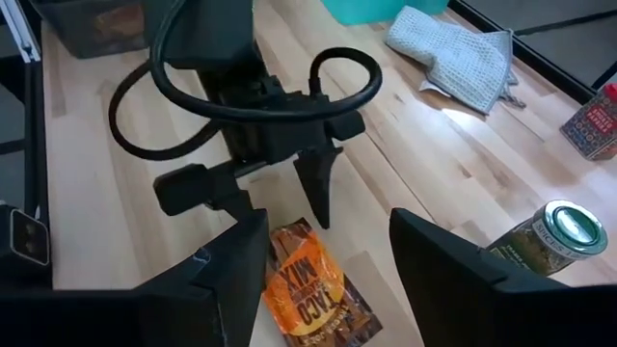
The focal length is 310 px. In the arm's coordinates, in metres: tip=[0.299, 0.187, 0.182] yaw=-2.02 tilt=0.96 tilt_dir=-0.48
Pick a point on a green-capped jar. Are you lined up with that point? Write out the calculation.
Green-capped jar: pixel (560, 237)
Spot straight below the gripper: (309, 320)
Error right in the picture ≈ 0.177 m
Error up in the picture ≈ 0.042 m
Picture right, in the arm's axes = (cos(yaw), sin(yaw)) = (cos(-2.02), sin(-2.02)) = (-0.434, -0.901)
Picture up, in the arm's axes = (-sin(yaw), cos(yaw)) = (0.901, -0.434)
Move = error right × picture right + error up × picture up = 0.177 × (-0.434, -0.901) + 0.042 × (0.901, -0.434) = (-0.039, -0.178) m
Target = tip + move = (0.299, 0.187) + (-0.039, -0.178) = (0.260, 0.009) m
Distance to move = √((-0.039)² + (-0.178)²) = 0.182 m
Lined up (within 0.02 m)? 0.182 ≥ 0.02, so no
